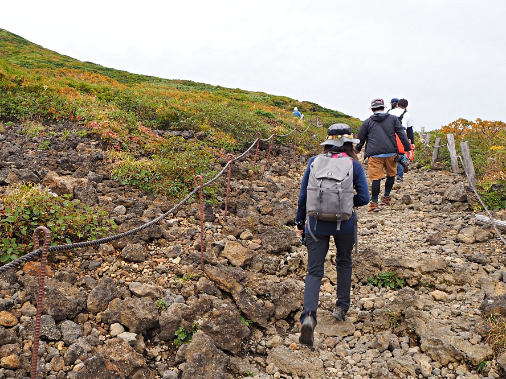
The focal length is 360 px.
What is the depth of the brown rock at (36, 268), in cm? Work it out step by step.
Endpoints: (22, 270), (53, 272)
True size ≈ 33.2 cm
Size in the image = √((53 - 22)² + (272 - 270)²) = 31 px
Distance = focal length · true size / size in the image = 360 · 33.2 / 31 = 385.5 cm
